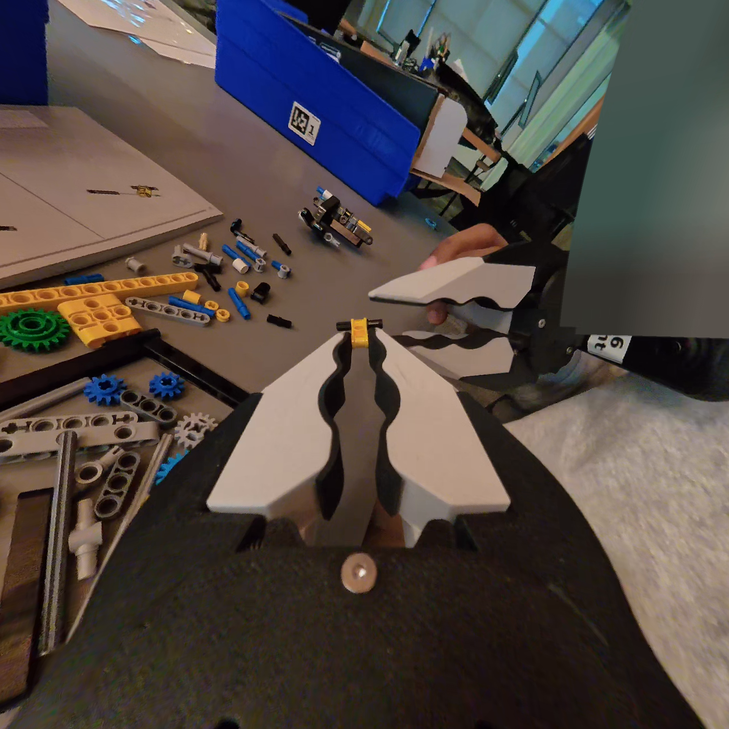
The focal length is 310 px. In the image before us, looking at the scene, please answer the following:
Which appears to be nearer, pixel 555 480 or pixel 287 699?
pixel 287 699

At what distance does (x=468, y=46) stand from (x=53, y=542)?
7.40 meters

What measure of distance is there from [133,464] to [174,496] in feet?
0.25

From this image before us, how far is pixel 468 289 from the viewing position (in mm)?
165

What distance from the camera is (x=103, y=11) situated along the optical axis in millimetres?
357

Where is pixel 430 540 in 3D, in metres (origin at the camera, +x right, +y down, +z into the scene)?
(0.012, 0.033, 0.058)

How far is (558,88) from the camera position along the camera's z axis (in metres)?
4.81

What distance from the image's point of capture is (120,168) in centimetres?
21.2

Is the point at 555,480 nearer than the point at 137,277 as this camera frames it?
Yes

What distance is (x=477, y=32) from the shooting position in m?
4.87

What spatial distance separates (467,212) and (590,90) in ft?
15.66

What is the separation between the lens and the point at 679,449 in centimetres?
17.5

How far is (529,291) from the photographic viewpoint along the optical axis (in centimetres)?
19.1

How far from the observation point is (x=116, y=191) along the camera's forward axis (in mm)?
197

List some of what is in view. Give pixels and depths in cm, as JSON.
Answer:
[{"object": "small black partial assembly", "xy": [335, 223], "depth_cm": 30.5}, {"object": "green gear", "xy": [33, 325], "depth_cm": 13.0}, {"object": "long yellow beam", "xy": [98, 286], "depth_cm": 15.1}, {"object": "small yellow connector", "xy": [358, 333], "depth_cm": 14.4}, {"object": "blue bin", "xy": [315, 110], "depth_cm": 38.0}, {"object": "open instruction booklet", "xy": [79, 197], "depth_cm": 18.0}]

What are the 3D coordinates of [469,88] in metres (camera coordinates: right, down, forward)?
(0.438, -1.152, 1.276)

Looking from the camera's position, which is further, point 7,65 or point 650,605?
point 7,65

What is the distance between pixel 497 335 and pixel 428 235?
343 mm
